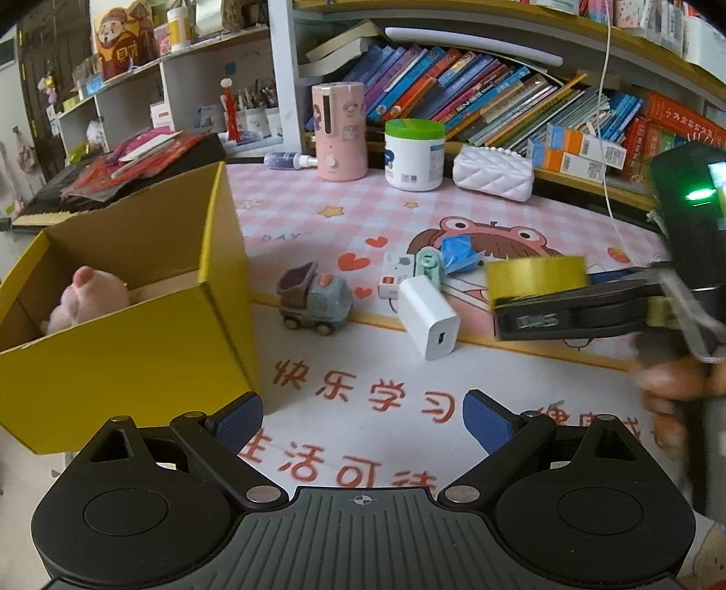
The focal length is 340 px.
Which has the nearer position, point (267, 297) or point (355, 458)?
point (355, 458)

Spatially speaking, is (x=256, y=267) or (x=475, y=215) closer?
(x=256, y=267)

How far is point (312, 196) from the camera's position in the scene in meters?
0.479

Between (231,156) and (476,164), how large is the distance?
0.560m

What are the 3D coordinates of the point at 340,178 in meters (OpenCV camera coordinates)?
(-0.040, -0.215, 0.513)

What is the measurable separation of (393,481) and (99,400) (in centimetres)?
19.2

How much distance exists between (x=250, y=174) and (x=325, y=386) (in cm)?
50.3

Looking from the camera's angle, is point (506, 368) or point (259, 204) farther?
point (259, 204)

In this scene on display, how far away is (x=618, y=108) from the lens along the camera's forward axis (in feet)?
1.301

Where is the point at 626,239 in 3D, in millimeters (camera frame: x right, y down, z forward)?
(402, -113, 396)

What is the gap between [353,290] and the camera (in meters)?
0.318

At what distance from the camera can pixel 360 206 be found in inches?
17.67

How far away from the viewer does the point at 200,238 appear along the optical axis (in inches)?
12.82

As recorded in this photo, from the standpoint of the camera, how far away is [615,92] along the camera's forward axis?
0.403m

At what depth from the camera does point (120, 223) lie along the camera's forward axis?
10.93 inches

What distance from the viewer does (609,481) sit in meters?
0.053

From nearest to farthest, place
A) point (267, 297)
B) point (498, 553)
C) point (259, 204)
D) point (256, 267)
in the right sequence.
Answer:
point (498, 553) → point (267, 297) → point (256, 267) → point (259, 204)

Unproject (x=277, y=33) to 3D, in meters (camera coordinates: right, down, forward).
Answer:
(-0.152, -0.487, 0.427)

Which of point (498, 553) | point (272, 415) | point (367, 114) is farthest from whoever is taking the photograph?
point (367, 114)

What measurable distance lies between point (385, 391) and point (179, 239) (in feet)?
0.868

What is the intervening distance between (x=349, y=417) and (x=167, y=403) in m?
0.121

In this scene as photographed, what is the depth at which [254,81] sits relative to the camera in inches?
30.29

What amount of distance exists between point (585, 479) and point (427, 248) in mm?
330
